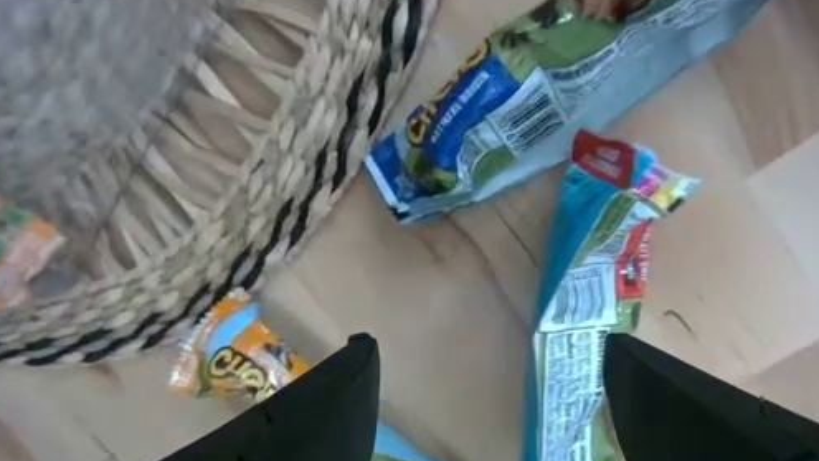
Tool tip moves 10 cm along its heading. Still short of the orange-ended bar at (x=243, y=361) afterwards?
[A] Yes
[B] No

B

Work out how far left or right the orange-ended bar at (x=243, y=361) is from the claw.
[A] 8 cm to the right
[B] 8 cm to the left

B

